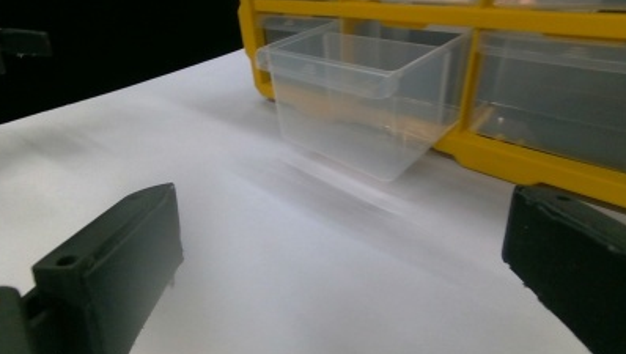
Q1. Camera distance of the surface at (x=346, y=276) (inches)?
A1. It's 8.1 inches away.

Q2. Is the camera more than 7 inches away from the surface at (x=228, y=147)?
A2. yes

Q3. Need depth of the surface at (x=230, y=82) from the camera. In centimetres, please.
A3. Maybe 51.0 centimetres.

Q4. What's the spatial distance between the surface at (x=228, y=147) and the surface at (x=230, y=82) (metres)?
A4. 0.202 metres or so.

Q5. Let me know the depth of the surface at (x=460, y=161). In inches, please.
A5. It's about 11.3 inches away.

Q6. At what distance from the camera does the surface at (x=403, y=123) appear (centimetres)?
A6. Roughly 22.1 centimetres from the viewpoint.

